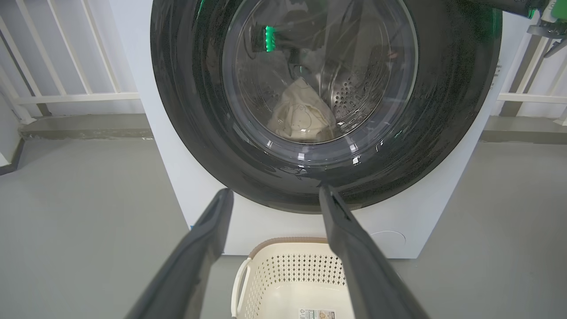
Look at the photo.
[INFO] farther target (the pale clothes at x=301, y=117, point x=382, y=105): The pale clothes at x=301, y=117
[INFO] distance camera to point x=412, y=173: 34 cm
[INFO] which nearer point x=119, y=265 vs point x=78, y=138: Point x=119, y=265
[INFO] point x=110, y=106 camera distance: 121 cm
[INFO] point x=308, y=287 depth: 49 cm
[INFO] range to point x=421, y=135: 32 cm
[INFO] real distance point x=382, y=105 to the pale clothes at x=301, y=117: 16 cm
